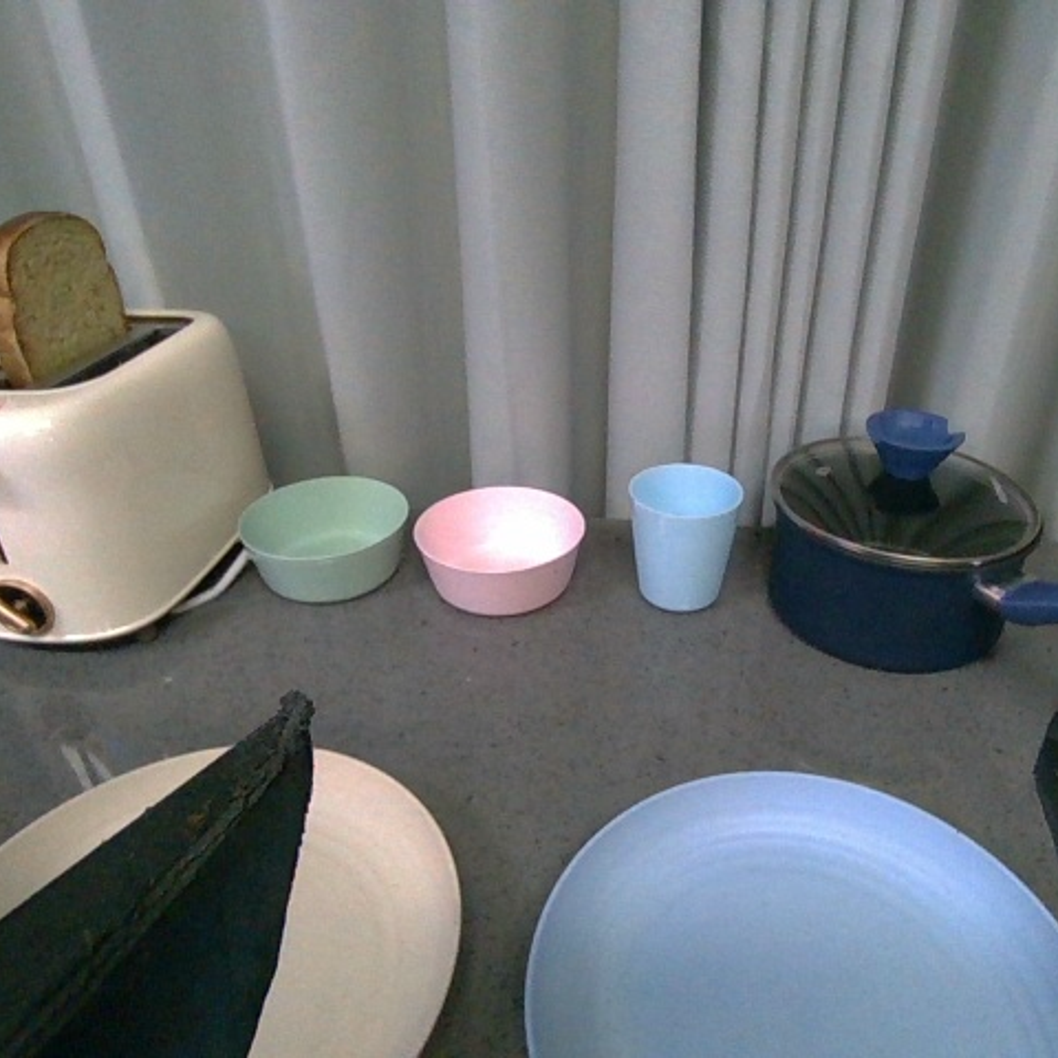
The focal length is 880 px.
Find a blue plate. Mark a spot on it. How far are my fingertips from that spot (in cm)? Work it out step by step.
Where the fingertips would meet: at (664, 736), depth ≈ 10.0 cm
Blue plate: at (816, 926), depth ≈ 38.4 cm
Forward = object depth - fingertip depth = 38.4 - 10.0 = 28.4 cm
Right of the fingertips ≈ 8.9 cm
Down from the fingertips ≈ 14.8 cm
Distance = √(forward² + right² + down²) = √(28.4² + 8.9² + 14.8²) = 33.2 cm
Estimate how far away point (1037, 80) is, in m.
0.54
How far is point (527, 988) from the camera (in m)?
0.33
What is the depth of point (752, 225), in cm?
58.2
